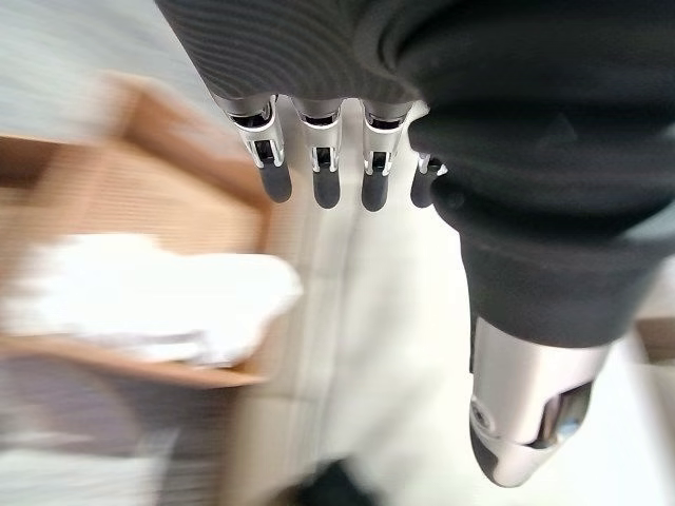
Who's farther from the camera here, the surface at 594,356 or the surface at 122,147?
a. the surface at 594,356
b. the surface at 122,147
b.
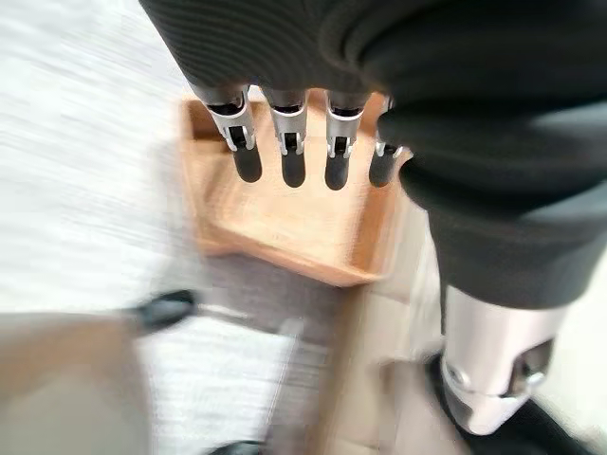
Who's farther from the camera here, the surface at 296,225 or the surface at 421,150?
a. the surface at 421,150
b. the surface at 296,225
b.
